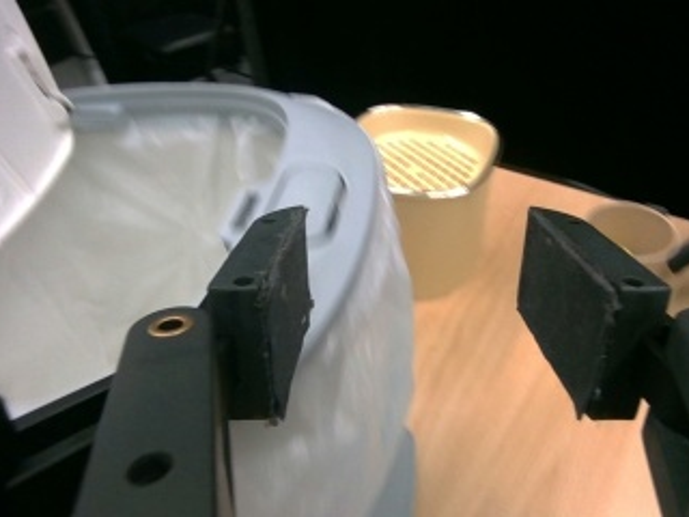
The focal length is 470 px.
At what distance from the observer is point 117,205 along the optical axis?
266mm

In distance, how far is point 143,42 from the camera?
1865mm

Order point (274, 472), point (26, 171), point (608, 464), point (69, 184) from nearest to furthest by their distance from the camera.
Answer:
point (274, 472) → point (26, 171) → point (69, 184) → point (608, 464)

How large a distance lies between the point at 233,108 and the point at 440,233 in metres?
0.208

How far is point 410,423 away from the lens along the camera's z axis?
0.356m

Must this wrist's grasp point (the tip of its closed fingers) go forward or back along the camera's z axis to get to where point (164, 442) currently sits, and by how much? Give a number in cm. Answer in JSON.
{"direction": "back", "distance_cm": 5.6}

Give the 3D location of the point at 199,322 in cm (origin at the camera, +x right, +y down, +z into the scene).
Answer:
(-2.2, 1.0, 7.5)

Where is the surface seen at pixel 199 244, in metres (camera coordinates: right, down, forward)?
(-0.083, -0.008, 0.278)

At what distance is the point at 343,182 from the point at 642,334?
0.363ft

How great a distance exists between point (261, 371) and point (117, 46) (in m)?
2.420

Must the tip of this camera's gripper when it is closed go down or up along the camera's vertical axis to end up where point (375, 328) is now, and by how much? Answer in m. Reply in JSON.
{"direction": "down", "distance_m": 0.022}

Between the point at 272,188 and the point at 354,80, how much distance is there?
3.767 feet

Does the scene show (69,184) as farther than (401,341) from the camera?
Yes

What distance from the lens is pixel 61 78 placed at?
1.879m

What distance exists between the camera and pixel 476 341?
1.320 ft

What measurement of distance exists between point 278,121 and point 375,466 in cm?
14.6

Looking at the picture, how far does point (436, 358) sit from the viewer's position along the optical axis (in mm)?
395

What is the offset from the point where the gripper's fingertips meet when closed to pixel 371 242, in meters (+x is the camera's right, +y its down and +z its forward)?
(-0.010, -0.007, 0.038)

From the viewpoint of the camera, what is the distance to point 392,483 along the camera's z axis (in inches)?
11.64

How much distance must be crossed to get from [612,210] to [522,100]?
0.604 m

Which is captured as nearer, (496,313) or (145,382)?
(145,382)

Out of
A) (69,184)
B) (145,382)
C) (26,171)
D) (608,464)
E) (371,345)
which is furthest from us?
(608,464)

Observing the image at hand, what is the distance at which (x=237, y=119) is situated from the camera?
232mm

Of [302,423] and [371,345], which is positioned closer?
[302,423]

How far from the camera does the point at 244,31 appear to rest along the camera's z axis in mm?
1416

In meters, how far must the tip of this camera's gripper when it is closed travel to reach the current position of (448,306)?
0.336

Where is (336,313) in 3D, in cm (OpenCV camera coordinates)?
(-0.2, 1.5, 12.7)
